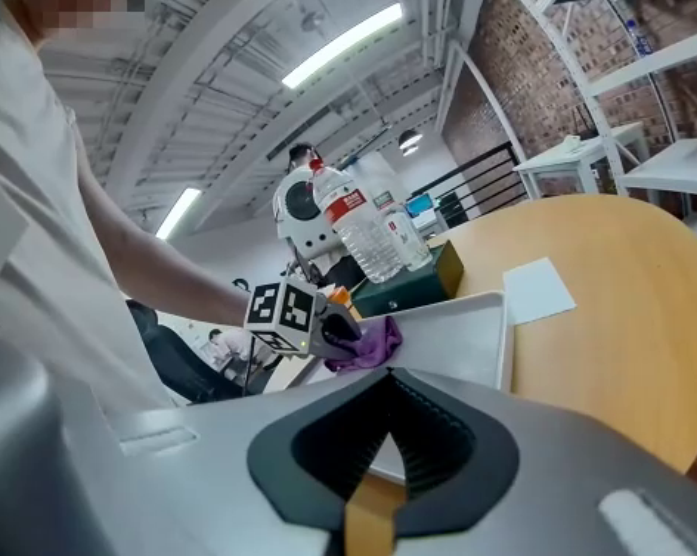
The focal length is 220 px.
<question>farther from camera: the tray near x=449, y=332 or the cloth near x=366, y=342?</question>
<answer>cloth</answer>
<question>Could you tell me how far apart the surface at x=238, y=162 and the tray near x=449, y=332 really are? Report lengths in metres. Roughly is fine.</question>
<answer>4.0</answer>
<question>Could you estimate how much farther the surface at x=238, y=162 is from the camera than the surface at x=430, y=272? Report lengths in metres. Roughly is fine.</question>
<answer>2.8</answer>
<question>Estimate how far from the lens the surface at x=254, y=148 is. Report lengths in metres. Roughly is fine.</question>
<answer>3.0</answer>
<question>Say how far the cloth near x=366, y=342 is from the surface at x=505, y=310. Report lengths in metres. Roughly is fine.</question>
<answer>0.2</answer>
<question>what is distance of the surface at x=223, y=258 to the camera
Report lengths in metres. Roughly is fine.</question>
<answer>4.4</answer>
